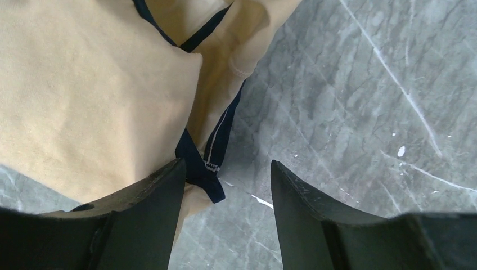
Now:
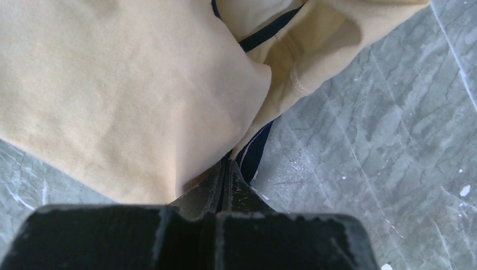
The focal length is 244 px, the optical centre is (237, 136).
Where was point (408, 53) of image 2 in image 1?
[328, 39]
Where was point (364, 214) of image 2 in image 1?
[320, 186]
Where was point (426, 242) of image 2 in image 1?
[378, 203]
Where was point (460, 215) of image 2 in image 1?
[402, 174]
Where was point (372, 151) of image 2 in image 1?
[315, 128]
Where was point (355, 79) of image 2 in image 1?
[289, 66]
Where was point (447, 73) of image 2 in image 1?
[364, 52]
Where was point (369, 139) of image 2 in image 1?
[311, 118]
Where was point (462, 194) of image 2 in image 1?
[399, 155]
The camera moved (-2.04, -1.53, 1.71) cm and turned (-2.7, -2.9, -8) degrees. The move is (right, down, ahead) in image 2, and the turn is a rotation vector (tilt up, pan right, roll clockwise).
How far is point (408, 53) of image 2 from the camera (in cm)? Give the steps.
Same point in image 1: (328, 39)
Lens distortion: small
Without the rotation = (328, 39) rotated by (2.7, 2.9, 8) degrees = (358, 38)
Shift in x = 358 - 408 = -50 px
Pixels from centre = 358 - 237 = 121 px
Depth = (focal length * move right - pixels from centre * move ahead) / shift = (244 * (-2.04) - 121 * 1.71) / (-50) = (-497.76 - 206.91) / (-50) = -704.67 / (-50) = 14.1 cm
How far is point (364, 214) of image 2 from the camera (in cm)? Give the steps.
Same point in image 1: (320, 186)
Lens distortion: small
Without the rotation = (320, 186) rotated by (2.7, 2.9, 8) degrees = (326, 187)
Shift in x = 326 - 364 = -38 px
Pixels from centre = 326 - 237 = 89 px
Depth = (focal length * move right - pixels from centre * move ahead) / shift = (244 * (-2.04) - 89 * 1.71) / (-38) = (-497.76 - 152.19) / (-38) = -649.95 / (-38) = 17.1 cm
